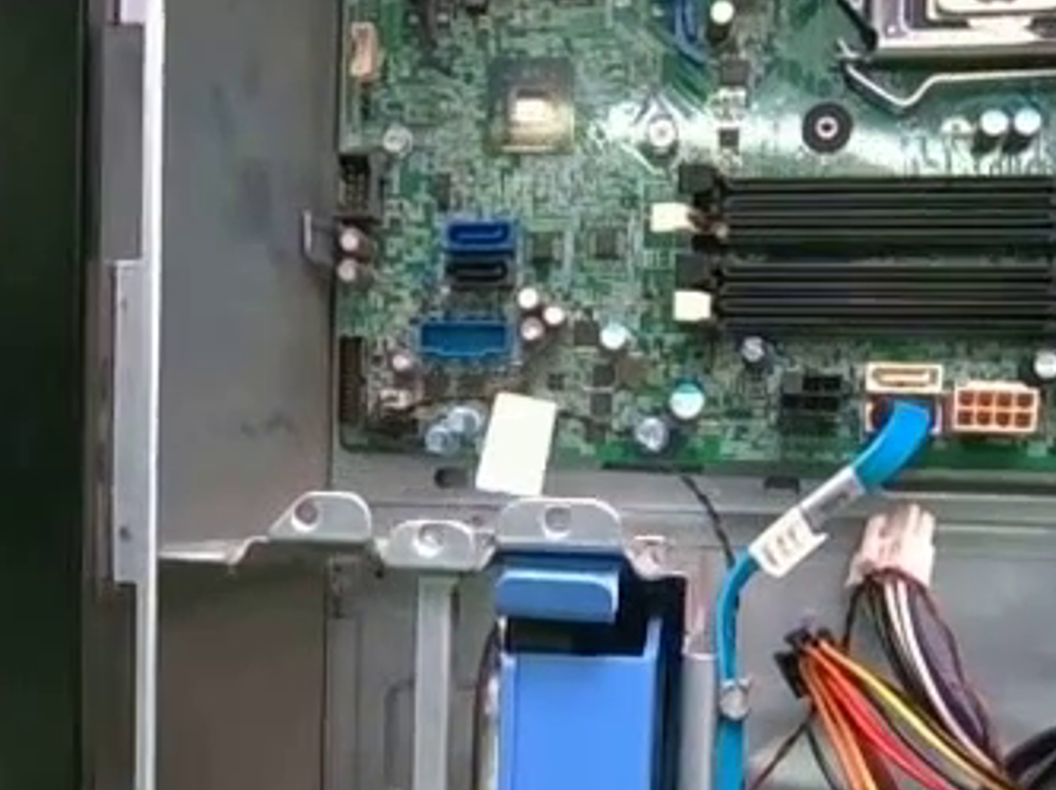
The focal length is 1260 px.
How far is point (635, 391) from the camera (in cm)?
31.2
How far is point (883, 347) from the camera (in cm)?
30.1
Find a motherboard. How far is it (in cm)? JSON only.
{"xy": [765, 125], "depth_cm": 30.3}
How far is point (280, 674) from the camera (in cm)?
30.3
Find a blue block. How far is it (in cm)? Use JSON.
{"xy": [581, 715], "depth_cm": 17.7}
